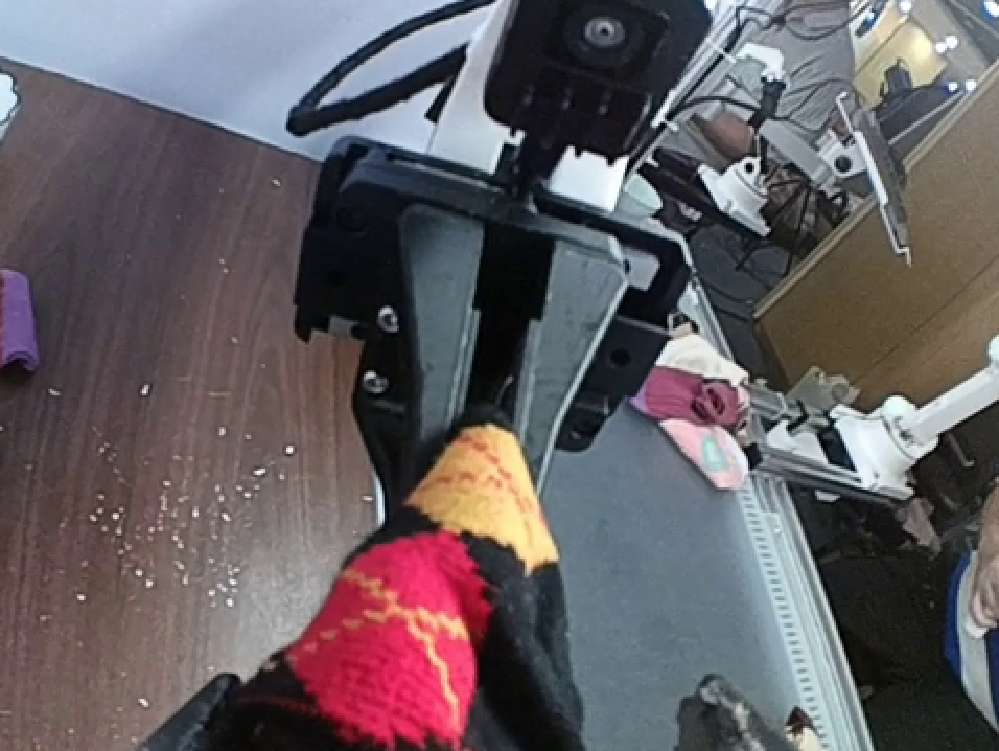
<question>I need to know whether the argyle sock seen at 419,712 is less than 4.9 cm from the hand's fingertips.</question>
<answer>Yes.</answer>
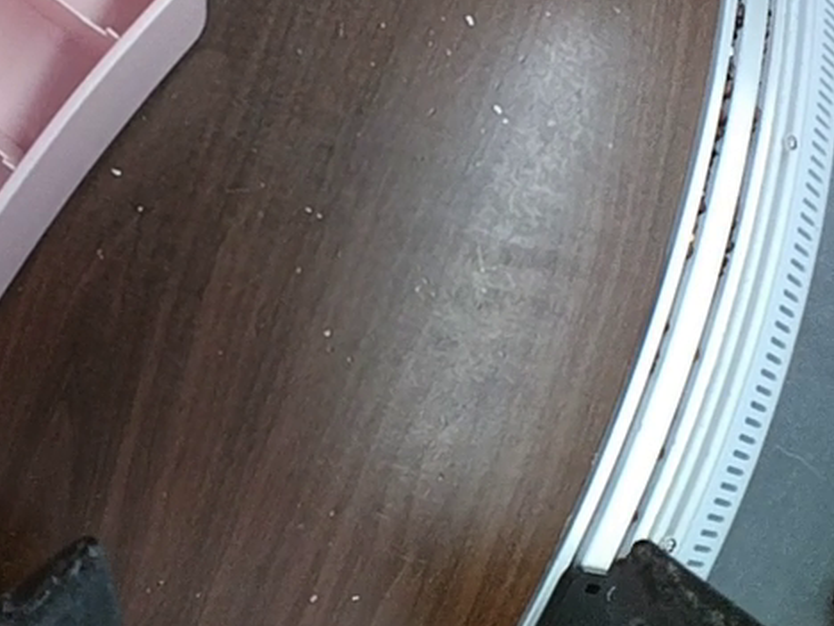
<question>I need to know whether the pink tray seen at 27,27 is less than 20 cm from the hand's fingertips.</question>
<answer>No.</answer>
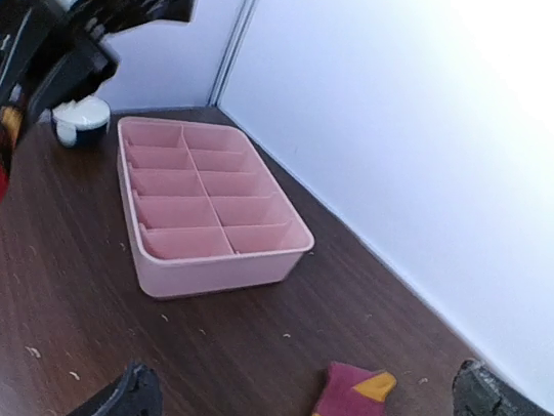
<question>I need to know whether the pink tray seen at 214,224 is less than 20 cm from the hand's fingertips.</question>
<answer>No.</answer>
